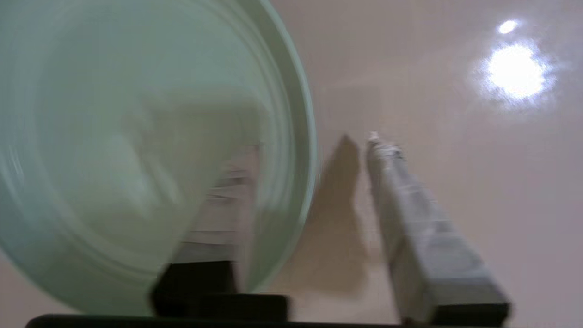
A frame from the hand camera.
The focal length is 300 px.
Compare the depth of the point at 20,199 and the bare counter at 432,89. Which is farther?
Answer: The point at 20,199 is the more distant one.
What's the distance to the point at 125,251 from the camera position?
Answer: Approximately 17.5 centimetres.
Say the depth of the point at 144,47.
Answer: About 15.0 centimetres.
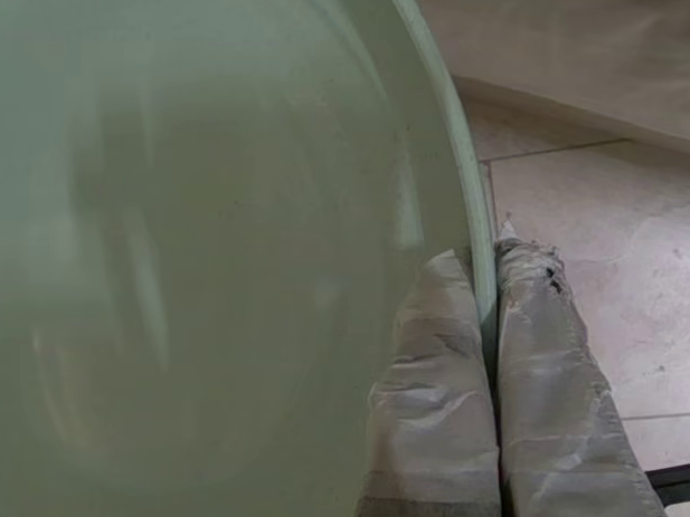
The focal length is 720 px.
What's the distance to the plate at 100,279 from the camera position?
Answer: Approximately 18.4 centimetres.
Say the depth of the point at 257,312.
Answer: About 16.9 centimetres.
